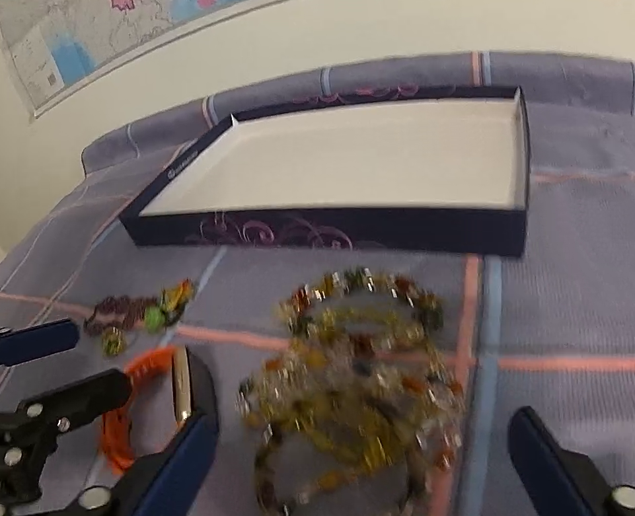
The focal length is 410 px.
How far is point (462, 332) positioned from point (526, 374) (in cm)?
3.5

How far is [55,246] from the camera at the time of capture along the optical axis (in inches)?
15.40

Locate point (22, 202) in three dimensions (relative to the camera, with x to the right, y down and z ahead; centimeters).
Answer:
(-81.4, -17.9, 89.3)

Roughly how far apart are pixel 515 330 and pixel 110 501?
0.16 metres

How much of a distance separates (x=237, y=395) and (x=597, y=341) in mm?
161

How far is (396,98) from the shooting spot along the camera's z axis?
34.1 cm

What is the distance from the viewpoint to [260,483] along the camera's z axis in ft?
0.42

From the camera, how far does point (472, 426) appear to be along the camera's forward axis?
131 mm

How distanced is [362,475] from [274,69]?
460 millimetres

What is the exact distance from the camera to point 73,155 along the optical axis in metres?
0.69

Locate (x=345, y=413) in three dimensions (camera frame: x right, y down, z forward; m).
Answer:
(0.009, 0.056, 0.137)

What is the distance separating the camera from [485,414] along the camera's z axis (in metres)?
0.13

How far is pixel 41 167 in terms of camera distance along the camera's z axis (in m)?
0.76

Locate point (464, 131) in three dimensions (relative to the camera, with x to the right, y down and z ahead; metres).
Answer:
(0.117, -0.106, 0.305)

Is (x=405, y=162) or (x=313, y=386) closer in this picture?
(x=313, y=386)

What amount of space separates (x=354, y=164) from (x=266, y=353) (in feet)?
0.58

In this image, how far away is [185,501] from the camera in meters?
0.08

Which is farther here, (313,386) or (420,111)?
(420,111)

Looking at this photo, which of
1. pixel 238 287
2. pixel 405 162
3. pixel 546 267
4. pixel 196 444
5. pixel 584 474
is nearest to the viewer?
pixel 584 474

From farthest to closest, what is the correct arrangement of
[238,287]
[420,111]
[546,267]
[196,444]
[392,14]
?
[392,14], [420,111], [238,287], [546,267], [196,444]

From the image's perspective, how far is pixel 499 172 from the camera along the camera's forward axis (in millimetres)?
251

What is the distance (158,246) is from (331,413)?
223 millimetres

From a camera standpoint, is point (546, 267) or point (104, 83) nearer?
point (546, 267)
